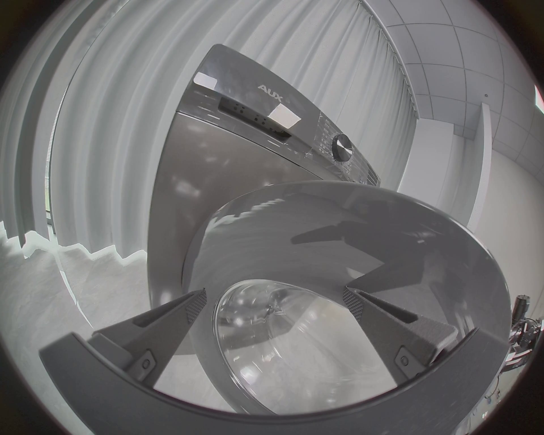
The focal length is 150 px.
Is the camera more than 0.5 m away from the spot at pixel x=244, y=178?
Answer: nope
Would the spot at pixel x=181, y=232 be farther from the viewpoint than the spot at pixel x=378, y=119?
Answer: nope
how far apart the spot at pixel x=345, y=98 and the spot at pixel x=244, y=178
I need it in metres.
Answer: 1.19 m
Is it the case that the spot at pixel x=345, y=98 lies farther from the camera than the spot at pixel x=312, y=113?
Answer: yep
